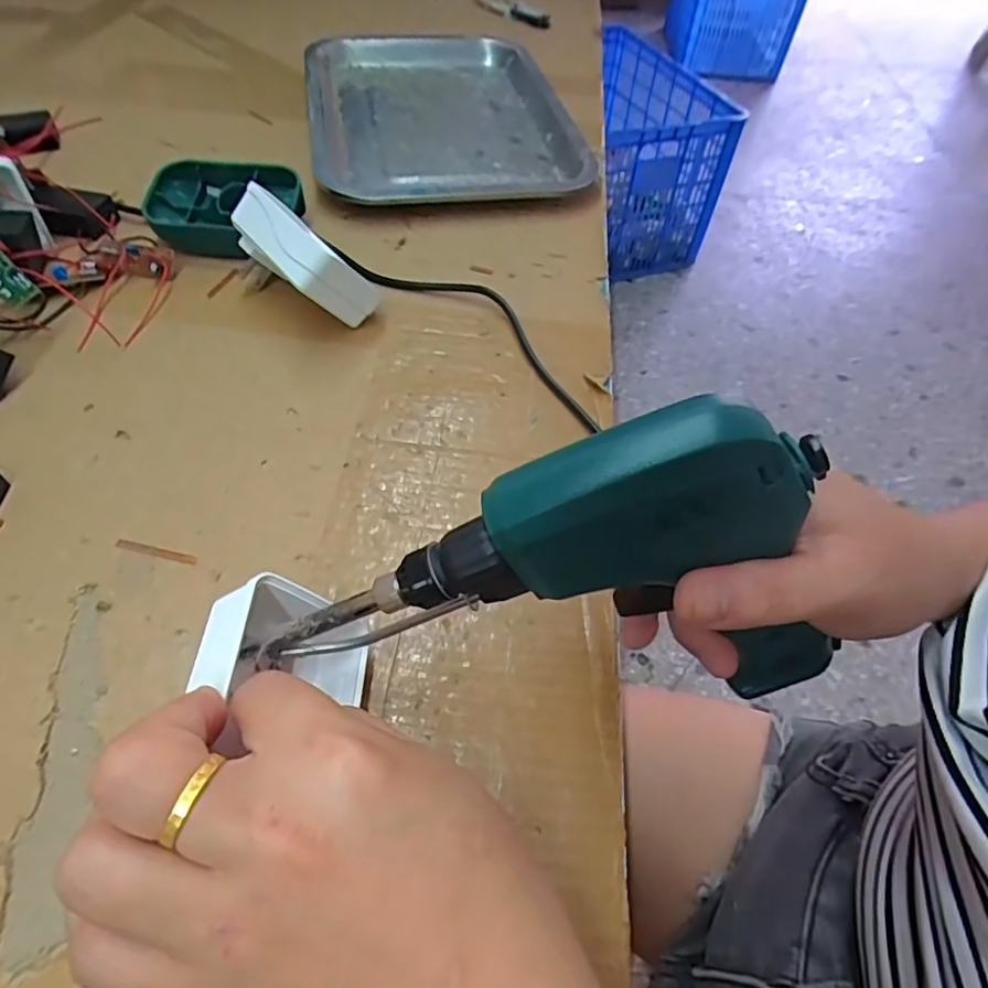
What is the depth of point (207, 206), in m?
0.384
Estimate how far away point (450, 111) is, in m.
0.512
